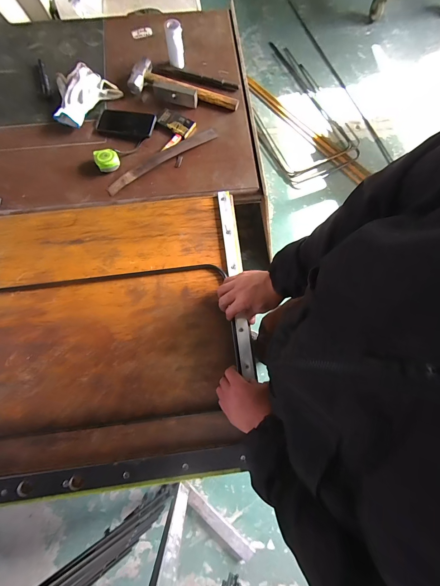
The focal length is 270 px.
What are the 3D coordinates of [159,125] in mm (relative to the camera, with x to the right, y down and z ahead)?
(-166, -458, 736)

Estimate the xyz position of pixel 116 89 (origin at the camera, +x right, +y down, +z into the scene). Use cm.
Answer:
(-29.2, -57.7, 76.4)

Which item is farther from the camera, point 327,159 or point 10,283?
point 327,159

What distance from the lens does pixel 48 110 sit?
0.754m

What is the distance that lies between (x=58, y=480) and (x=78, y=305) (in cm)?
36.1

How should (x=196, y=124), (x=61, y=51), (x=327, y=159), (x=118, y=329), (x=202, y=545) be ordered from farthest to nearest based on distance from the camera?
(x=327, y=159) → (x=202, y=545) → (x=61, y=51) → (x=196, y=124) → (x=118, y=329)

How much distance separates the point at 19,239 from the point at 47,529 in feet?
4.173

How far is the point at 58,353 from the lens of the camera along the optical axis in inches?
23.98

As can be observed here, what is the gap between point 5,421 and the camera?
1.881 ft

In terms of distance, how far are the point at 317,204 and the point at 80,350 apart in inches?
55.57

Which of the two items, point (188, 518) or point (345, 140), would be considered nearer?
point (188, 518)

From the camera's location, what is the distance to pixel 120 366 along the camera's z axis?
0.607m

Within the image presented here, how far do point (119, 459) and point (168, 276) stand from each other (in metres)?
0.404

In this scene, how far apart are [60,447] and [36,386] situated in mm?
140

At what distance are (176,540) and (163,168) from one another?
105.3 centimetres

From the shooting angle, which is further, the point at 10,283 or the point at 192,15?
the point at 192,15

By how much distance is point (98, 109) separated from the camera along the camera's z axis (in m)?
0.773

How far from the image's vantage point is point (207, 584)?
113.3 cm

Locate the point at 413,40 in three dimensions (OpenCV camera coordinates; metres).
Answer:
(1.389, -1.816, 1.933)

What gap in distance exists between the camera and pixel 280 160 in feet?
5.237

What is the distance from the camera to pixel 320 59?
1783 millimetres

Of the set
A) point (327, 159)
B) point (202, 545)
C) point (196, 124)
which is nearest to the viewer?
point (196, 124)

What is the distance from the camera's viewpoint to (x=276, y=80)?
176.9cm
